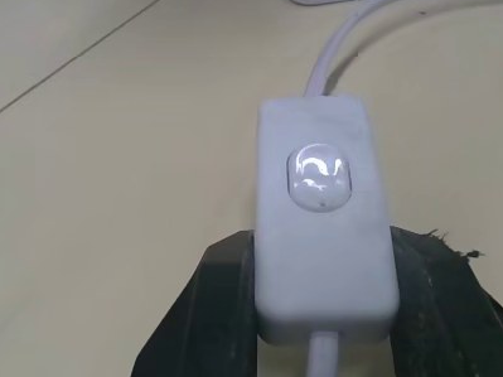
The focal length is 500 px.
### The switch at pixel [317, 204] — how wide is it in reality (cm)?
~2.2 cm

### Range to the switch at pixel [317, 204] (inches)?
~3.4 in

